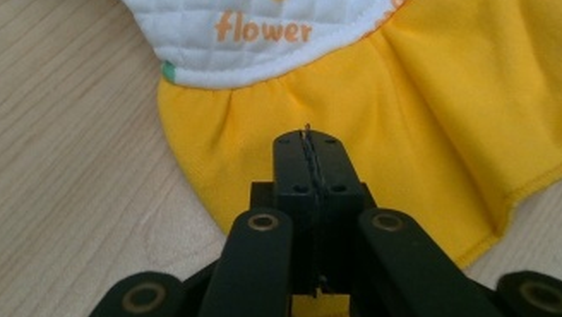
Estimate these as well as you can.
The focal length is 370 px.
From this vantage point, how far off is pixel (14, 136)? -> I'd estimate 11.8cm.
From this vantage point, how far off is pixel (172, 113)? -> I'd estimate 10.7cm.
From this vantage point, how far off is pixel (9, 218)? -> I'd estimate 11.0cm.
